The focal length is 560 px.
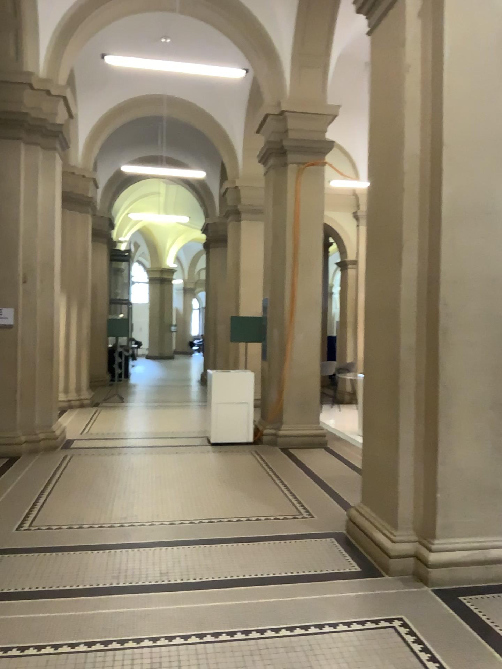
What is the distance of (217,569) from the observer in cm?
370

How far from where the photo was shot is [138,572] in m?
3.64

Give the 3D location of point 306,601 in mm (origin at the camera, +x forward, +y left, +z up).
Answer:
(3285, -316, -1575)

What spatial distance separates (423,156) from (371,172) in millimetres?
447

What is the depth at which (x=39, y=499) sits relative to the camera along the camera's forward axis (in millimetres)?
4879

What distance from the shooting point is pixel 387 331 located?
407 cm

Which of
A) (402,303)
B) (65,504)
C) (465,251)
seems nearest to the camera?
(465,251)

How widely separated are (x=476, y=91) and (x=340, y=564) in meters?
3.27

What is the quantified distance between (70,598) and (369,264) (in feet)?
9.79

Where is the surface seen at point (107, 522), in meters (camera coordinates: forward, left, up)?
(4.45, 1.15, -1.51)

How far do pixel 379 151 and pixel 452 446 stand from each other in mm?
2139

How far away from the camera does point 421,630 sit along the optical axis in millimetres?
2982

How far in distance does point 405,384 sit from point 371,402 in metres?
0.34

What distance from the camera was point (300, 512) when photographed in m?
4.75

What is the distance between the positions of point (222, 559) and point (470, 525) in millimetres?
1678

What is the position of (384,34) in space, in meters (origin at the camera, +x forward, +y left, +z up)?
(4.02, -0.95, 2.14)

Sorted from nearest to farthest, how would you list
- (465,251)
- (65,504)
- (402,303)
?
(465,251) < (402,303) < (65,504)

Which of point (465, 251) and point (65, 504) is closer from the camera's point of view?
point (465, 251)

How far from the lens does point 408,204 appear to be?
3.86 meters

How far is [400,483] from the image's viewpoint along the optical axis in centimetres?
386

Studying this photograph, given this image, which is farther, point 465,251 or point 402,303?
point 402,303

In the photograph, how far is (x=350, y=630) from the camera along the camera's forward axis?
9.82 feet
